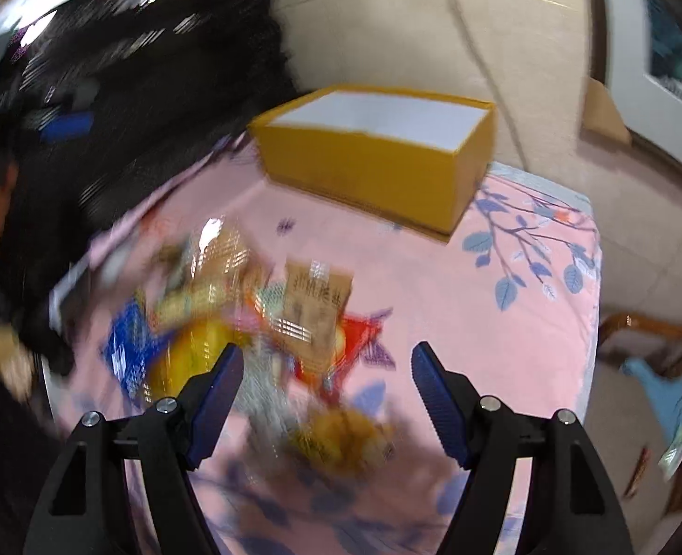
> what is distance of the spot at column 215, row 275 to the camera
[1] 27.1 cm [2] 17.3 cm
[1]
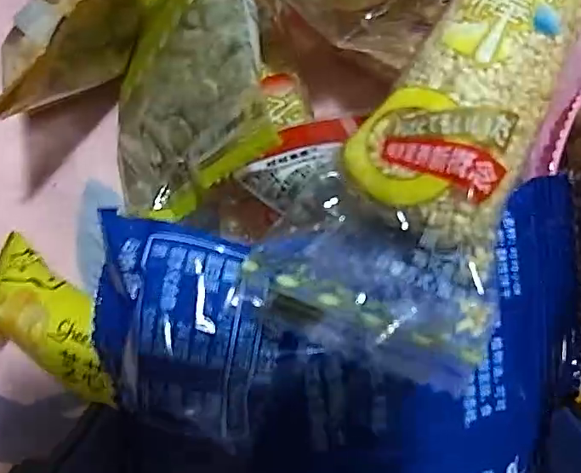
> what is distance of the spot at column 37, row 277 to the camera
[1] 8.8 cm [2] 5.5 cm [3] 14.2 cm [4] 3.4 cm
[3]
